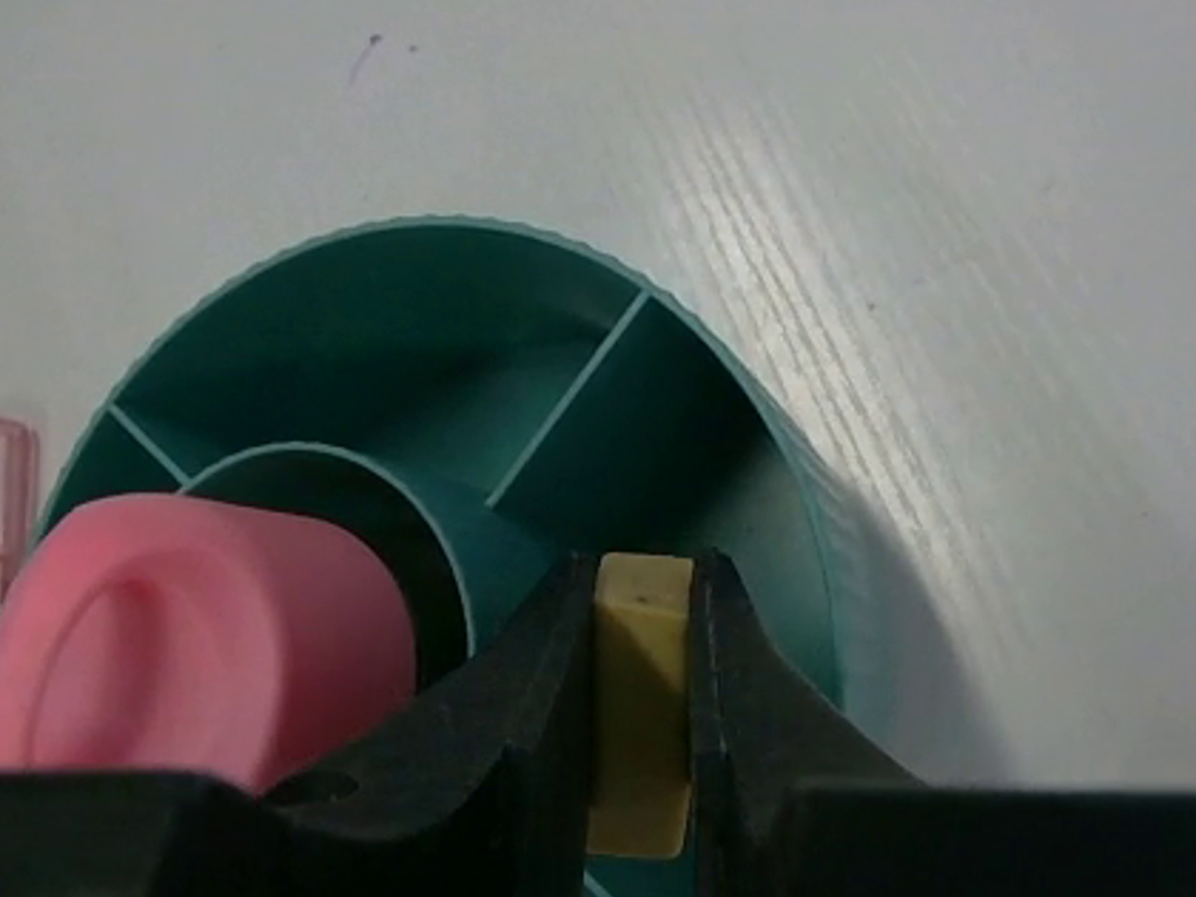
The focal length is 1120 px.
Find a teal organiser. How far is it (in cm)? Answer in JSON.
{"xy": [323, 289], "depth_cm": 19.6}
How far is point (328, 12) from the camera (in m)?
0.32
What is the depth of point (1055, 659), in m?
0.23
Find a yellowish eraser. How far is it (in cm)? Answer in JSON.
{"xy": [642, 744], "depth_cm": 12.7}
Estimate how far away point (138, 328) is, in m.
0.32
